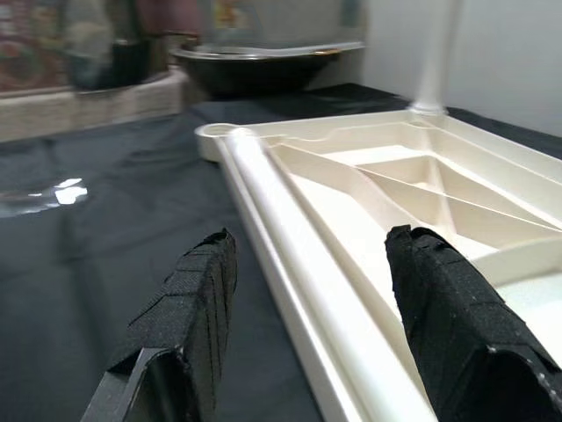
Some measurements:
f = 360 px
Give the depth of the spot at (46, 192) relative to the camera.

The depth is 37.9 cm.

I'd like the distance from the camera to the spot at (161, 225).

The depth is 32.5 cm.

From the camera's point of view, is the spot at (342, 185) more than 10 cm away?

Yes

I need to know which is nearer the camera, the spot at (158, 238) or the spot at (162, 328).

It looks like the spot at (162, 328) is nearer.

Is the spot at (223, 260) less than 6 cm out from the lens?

No

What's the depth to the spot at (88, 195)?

Depth: 37.2 cm.

